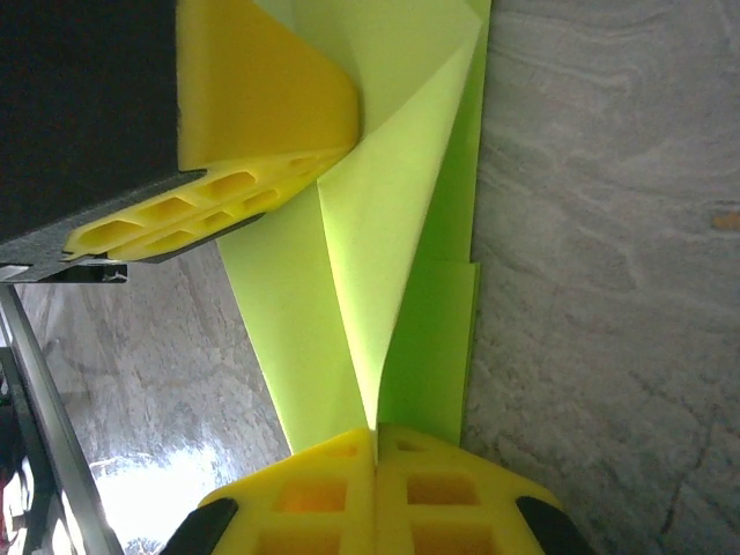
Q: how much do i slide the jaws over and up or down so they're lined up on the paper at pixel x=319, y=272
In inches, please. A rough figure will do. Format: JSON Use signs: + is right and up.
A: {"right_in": -1, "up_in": 1}
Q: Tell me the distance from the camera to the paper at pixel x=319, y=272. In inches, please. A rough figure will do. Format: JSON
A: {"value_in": 5}
